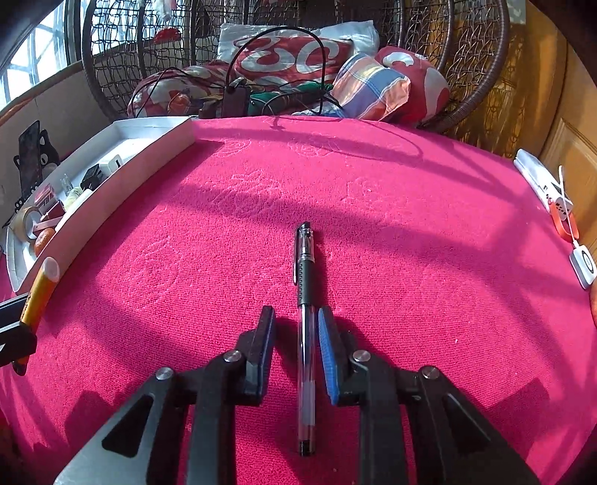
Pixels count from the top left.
Is the point at 225,116 further away from the camera than the point at 202,176?
a. Yes
b. No
=> a. Yes
How far is the point at 351,409 located from the point at 390,76?
a. 41 cm
b. 22 cm
=> a. 41 cm
Need depth of the point at 332,169 from the camera.
a. 22 cm
b. 43 cm
c. 11 cm
=> a. 22 cm
Need depth of the point at 351,409 from the camera.
a. 10 cm
b. 63 cm
c. 18 cm
d. 34 cm
=> a. 10 cm
How far off is the point at 390,76 from whoever took this picture?
a. 17 cm
b. 42 cm
c. 26 cm
=> c. 26 cm
